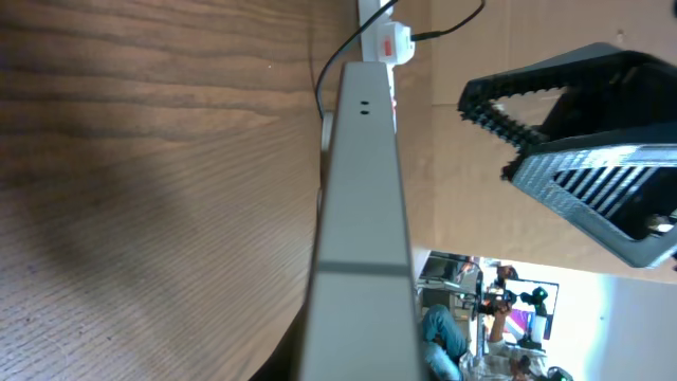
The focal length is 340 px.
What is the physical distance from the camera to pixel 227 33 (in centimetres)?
24.1

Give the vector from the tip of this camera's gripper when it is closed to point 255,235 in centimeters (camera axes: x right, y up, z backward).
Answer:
(-6.9, -0.3, -18.5)

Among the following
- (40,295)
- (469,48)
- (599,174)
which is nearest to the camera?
(599,174)

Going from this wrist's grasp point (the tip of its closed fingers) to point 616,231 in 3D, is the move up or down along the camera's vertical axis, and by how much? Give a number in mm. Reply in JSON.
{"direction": "up", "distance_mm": 18}

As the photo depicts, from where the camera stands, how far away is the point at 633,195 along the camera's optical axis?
0.131 metres

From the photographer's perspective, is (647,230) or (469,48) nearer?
(647,230)

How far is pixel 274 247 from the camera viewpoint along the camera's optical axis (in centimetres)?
30.4

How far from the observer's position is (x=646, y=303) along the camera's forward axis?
8.079ft

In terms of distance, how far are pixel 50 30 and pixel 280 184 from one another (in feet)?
0.611

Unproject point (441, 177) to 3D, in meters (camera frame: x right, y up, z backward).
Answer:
(0.265, 0.036, -0.910)

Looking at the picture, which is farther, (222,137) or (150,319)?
(222,137)

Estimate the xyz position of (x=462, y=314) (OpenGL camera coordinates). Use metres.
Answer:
(0.804, -0.820, -2.267)

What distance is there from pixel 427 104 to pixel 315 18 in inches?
20.20

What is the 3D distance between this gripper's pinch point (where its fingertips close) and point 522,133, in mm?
134

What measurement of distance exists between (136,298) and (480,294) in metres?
2.506

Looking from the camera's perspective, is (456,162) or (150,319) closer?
(150,319)

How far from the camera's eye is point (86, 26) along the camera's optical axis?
16.1 centimetres

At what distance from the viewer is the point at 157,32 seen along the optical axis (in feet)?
0.633

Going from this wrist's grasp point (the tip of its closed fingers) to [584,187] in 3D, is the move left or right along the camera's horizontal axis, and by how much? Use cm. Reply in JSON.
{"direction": "right", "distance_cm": 9.5}

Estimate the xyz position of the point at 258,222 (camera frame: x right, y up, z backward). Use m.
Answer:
(-0.068, -0.026, -0.282)

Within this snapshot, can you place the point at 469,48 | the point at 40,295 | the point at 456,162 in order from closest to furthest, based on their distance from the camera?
1. the point at 40,295
2. the point at 469,48
3. the point at 456,162

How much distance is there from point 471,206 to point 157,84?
845 mm

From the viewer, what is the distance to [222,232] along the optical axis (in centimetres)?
24.7

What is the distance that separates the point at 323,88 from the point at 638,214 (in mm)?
296

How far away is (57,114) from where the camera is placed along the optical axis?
153mm

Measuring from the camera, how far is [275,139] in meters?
0.297

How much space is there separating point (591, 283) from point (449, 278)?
3.625 ft
